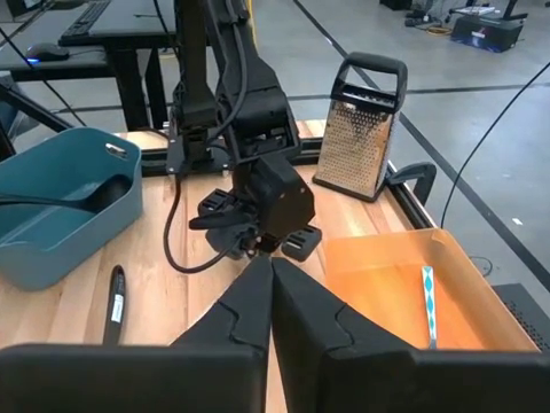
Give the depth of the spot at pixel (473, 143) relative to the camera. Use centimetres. ~257.1 centimeters
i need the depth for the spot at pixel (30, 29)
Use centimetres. ~118.1 centimeters
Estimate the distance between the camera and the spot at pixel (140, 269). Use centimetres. ~55.9 centimeters
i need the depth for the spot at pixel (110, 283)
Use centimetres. ~51.1 centimeters
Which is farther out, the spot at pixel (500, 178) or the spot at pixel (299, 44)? the spot at pixel (299, 44)
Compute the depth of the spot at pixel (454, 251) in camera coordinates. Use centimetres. ~54.9 centimeters
